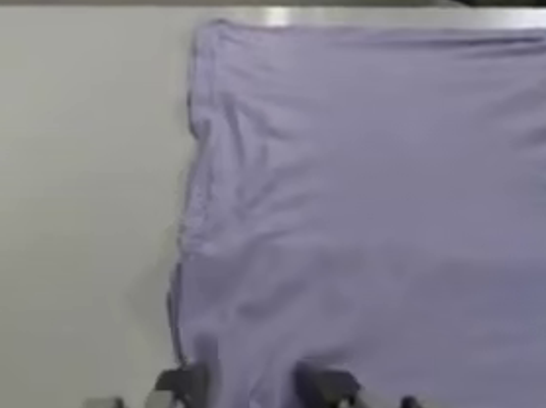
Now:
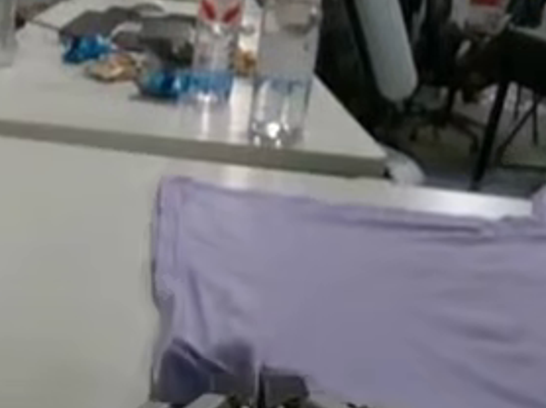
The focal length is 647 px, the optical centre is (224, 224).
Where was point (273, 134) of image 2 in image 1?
out of view
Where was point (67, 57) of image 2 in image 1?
out of view
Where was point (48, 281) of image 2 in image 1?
[87, 129]
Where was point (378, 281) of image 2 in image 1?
[432, 98]
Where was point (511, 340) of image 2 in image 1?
out of view
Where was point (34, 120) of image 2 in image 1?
out of view
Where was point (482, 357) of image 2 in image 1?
out of view
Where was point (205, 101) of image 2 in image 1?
out of view
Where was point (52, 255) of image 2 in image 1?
[90, 107]
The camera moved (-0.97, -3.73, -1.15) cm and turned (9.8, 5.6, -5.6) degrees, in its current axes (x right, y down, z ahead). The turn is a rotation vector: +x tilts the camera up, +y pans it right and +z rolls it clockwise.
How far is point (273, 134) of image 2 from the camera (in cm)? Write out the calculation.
Match in image 1: out of view, so can't triangulate
Estimated depth ≈ 75.8 cm
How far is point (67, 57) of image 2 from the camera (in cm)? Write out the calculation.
Match in image 1: out of view, so can't triangulate
Estimated depth ≈ 102.6 cm
